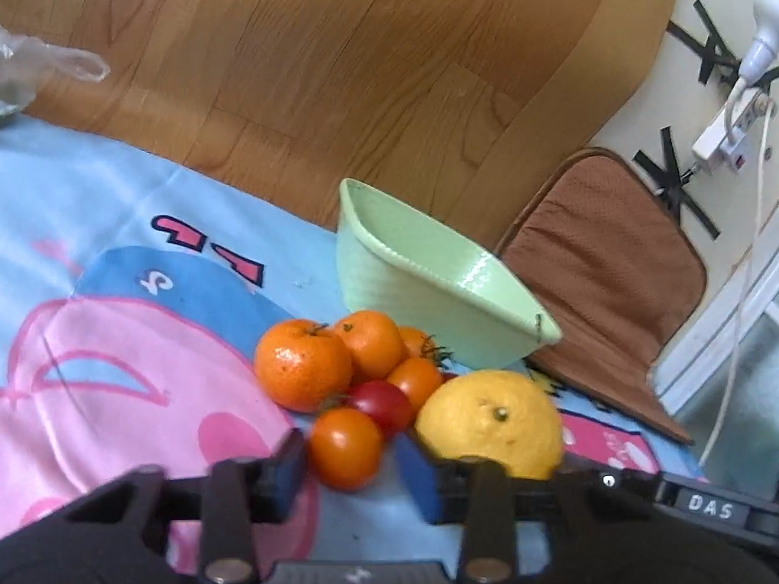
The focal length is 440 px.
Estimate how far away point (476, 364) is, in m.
0.30
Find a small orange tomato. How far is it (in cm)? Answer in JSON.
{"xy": [345, 445], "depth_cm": 14.4}
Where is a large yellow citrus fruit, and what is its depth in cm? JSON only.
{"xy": [489, 422], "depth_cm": 15.3}
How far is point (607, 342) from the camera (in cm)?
52.8
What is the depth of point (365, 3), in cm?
29.5
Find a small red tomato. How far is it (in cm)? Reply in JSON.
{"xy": [383, 404], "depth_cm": 17.0}
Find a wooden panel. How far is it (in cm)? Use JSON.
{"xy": [288, 51], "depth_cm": 32.4}
